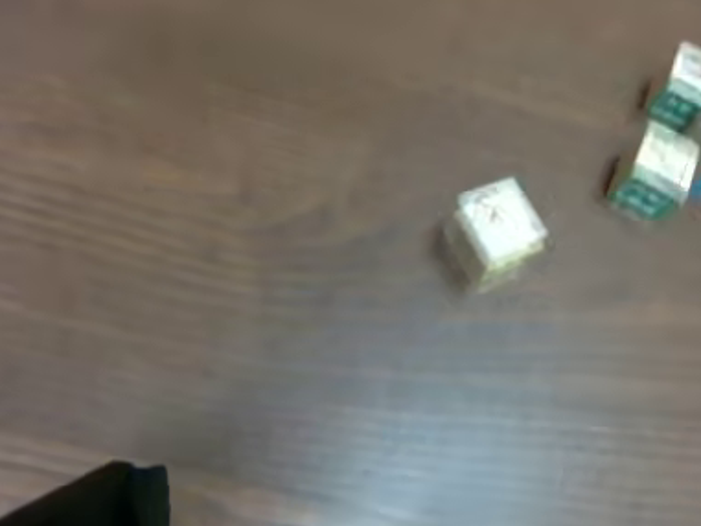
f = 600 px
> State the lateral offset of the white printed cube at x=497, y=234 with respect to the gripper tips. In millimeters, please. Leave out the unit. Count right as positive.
+24
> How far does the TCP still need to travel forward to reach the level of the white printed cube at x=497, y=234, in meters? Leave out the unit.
0.163
